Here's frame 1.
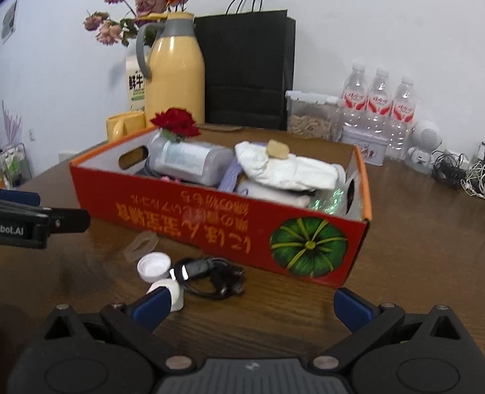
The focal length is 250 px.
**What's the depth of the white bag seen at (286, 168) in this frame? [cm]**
23.7 cm

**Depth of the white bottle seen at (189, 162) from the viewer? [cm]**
26.6 cm

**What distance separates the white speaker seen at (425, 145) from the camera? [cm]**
48.8 cm

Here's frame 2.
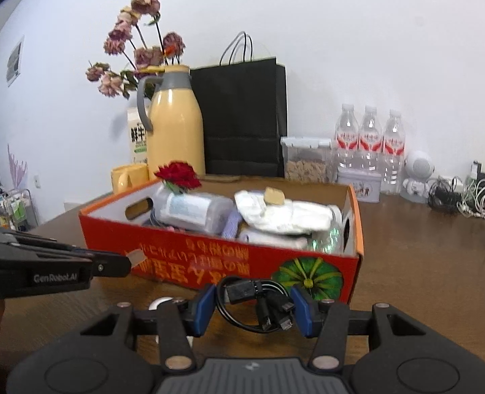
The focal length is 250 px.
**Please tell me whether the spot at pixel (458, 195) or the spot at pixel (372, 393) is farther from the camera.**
The spot at pixel (458, 195)

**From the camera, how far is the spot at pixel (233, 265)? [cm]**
20.4 cm

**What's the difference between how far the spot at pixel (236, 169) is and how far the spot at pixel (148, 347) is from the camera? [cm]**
47.1 cm

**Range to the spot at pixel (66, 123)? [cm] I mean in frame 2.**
100.8 cm

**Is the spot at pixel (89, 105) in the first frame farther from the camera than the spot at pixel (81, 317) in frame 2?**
Yes

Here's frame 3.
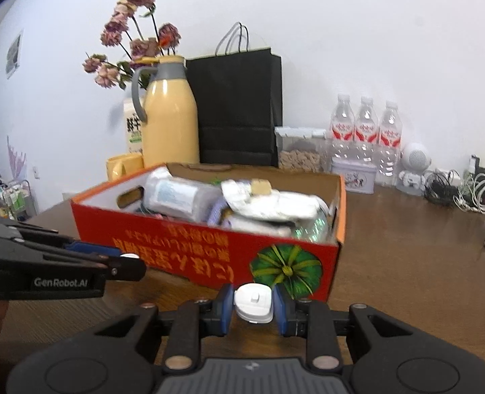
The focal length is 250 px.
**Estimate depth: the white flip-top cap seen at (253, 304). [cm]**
12.4 cm

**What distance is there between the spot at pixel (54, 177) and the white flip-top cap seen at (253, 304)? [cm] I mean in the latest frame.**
155.3 cm

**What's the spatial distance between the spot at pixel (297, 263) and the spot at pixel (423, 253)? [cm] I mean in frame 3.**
22.9 cm

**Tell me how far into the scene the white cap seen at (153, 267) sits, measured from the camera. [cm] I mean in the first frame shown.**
19.8 cm

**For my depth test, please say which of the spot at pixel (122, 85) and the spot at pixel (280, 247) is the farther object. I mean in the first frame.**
The spot at pixel (122, 85)

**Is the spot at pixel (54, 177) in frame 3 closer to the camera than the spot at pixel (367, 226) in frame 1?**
No

